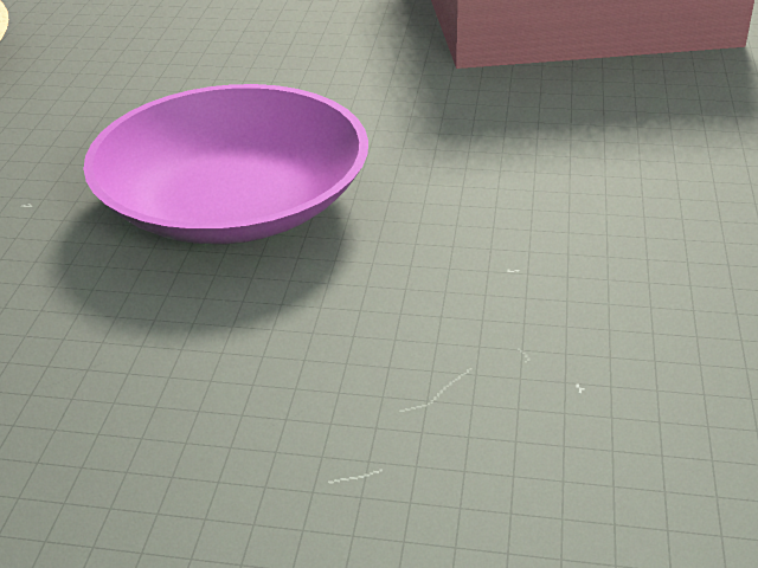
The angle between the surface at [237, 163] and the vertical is 90 degrees.
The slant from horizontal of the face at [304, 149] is 36 degrees.
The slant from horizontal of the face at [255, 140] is 35 degrees.
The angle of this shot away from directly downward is 53 degrees.
